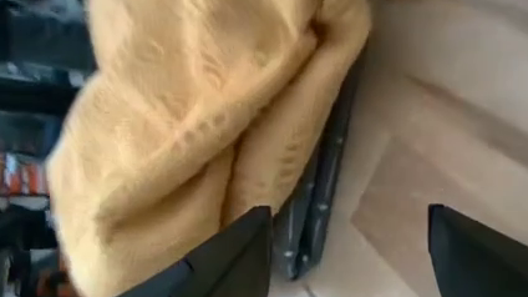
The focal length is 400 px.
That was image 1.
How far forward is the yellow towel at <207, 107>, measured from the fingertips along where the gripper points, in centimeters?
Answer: 6.0 centimeters.
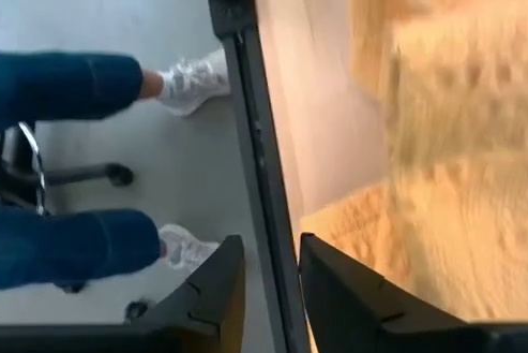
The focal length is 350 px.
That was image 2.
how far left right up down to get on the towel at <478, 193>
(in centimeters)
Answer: Right by 5.0 centimeters; up by 2.5 centimeters.
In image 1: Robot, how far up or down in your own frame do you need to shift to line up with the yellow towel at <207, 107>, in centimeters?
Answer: Up by 1.8 centimeters.
